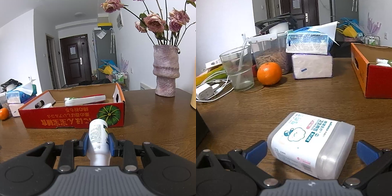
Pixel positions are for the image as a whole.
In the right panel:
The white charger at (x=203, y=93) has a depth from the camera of 34.2 cm.
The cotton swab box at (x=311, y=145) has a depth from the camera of 12.8 cm.
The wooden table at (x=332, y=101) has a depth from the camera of 26.0 cm.
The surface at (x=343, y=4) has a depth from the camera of 226.3 cm.
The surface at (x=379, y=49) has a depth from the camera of 37.9 cm.
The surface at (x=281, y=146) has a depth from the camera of 13.5 cm.
